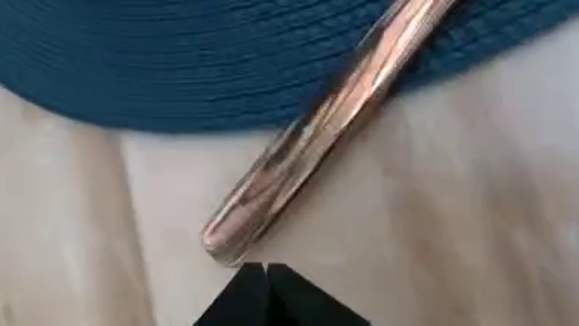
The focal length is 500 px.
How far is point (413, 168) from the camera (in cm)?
12.0
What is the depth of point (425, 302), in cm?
11.7
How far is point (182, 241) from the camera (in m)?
0.150
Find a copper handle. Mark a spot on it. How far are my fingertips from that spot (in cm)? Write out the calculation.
Where the fingertips would meet: at (270, 286), depth ≈ 10.9 cm
Copper handle: at (284, 168), depth ≈ 13.3 cm
Forward = object depth - fingertip depth = 13.3 - 10.9 = 2.4 cm
Right of the fingertips ≈ 0.6 cm
Down from the fingertips ≈ -2.8 cm
Distance = √(forward² + right² + down²) = √(2.4² + 0.6² + (-2.8)²) = 3.7 cm
